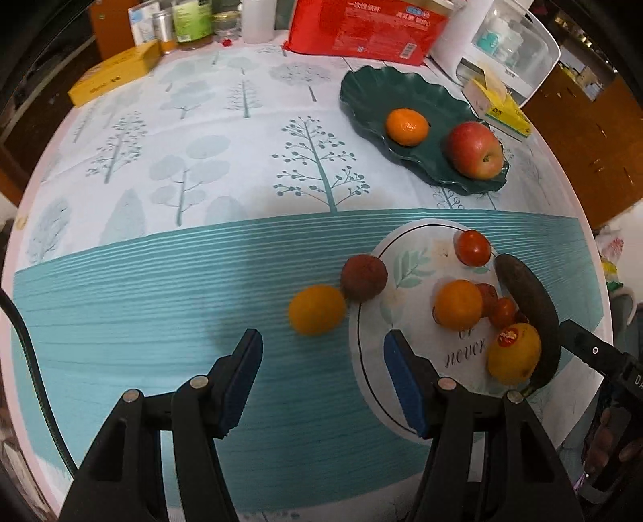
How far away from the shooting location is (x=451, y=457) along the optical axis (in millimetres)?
44

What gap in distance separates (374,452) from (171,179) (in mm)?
286

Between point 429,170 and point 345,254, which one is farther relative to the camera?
point 429,170

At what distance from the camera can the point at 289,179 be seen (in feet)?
0.67

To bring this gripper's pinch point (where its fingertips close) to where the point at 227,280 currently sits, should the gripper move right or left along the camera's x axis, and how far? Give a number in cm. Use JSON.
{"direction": "left", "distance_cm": 6.6}

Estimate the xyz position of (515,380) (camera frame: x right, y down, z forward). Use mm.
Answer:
(161, 88, 140)

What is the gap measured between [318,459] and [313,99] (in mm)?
361

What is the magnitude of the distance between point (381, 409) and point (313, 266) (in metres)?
0.12

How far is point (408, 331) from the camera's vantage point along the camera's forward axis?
0.587 feet

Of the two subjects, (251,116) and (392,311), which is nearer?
(392,311)

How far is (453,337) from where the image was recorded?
18.3 cm

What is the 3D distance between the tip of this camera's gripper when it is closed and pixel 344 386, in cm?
5.7

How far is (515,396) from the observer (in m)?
0.06

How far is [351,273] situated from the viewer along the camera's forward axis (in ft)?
0.54

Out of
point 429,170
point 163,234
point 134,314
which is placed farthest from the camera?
point 429,170

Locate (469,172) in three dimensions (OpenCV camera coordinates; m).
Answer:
(0.162, -0.109, 0.216)

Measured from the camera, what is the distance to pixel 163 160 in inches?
7.56

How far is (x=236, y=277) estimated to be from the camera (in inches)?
6.74

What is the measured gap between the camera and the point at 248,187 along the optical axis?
0.20 meters

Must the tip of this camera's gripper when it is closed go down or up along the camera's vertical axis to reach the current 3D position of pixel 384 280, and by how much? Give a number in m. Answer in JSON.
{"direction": "up", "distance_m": 0.029}

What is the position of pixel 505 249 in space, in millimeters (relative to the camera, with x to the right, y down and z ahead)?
(214, -27, 226)

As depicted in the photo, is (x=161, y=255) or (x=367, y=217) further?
(x=367, y=217)

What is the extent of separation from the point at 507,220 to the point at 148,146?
0.43 m

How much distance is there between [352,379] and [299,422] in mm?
48

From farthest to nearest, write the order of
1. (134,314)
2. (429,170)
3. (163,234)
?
(429,170) > (163,234) > (134,314)

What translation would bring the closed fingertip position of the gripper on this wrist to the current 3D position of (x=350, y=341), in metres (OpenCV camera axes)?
(0.022, 0.015, 0.040)

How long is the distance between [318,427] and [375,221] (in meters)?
0.17
